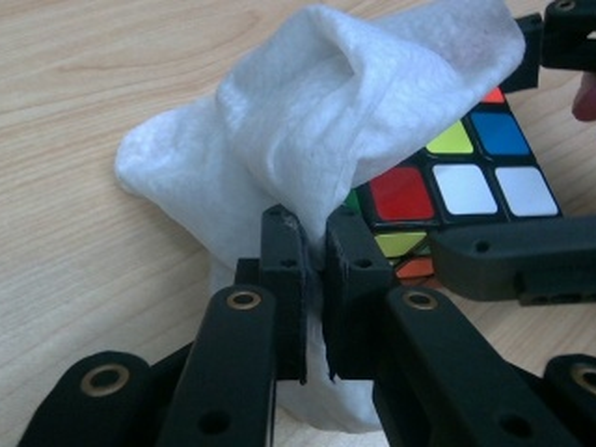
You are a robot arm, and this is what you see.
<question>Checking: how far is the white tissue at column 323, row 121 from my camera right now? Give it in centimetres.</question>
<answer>8.2</answer>
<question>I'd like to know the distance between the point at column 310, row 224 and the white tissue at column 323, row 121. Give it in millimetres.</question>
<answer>22</answer>
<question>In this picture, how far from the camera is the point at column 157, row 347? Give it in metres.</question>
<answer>0.122</answer>
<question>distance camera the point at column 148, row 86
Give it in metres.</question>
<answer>0.166</answer>
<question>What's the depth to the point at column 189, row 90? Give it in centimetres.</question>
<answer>17.1</answer>
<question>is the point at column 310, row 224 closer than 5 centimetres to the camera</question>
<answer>No.</answer>
